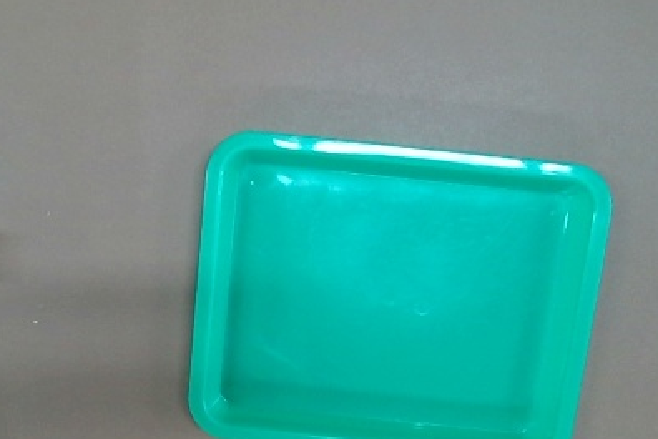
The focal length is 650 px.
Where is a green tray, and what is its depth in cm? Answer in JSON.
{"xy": [397, 295], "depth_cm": 56.2}
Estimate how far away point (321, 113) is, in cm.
54.0
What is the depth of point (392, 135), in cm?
54.0
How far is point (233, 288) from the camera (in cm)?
56.6
